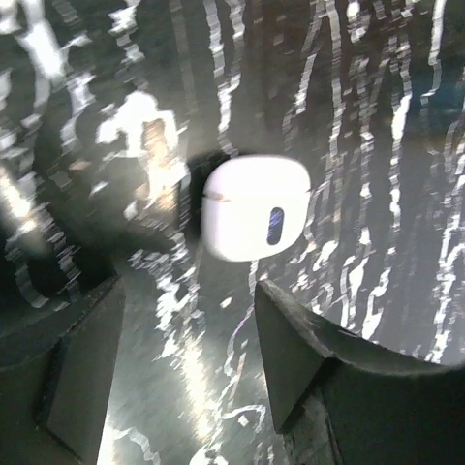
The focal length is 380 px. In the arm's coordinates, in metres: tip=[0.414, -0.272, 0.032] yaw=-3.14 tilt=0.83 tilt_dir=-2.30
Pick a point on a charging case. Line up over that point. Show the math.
Charging case: pixel (257, 207)
Spot straight below the gripper: (162, 270)
Gap right in the picture ~ 0.031 m
Gap up in the picture ~ 0.029 m
Picture right, in the arm's axes = (cos(yaw), sin(yaw)) = (cos(-3.14), sin(-3.14)) = (-1.000, -0.002)
Picture up, in the arm's axes = (-sin(yaw), cos(yaw)) = (0.002, -1.000)
Move = gap right * picture right + gap up * picture up = 0.031 * (-1.000, -0.002) + 0.029 * (0.002, -1.000) = (-0.031, -0.029) m
Target = tip + move = (0.414, -0.272) + (-0.031, -0.029) = (0.383, -0.301) m
Length of the move = sqrt((-0.031)**2 + (-0.029)**2) = 0.042 m
Already lined up (within 0.02 m)? 0.042 >= 0.02, so no
